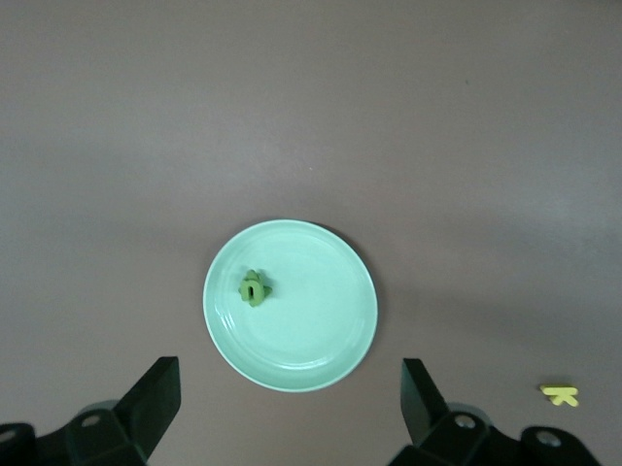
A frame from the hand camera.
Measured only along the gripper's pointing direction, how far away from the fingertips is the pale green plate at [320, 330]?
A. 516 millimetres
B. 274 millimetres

B

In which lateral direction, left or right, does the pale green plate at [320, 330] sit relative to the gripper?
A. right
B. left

A

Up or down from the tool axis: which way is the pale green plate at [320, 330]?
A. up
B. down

B

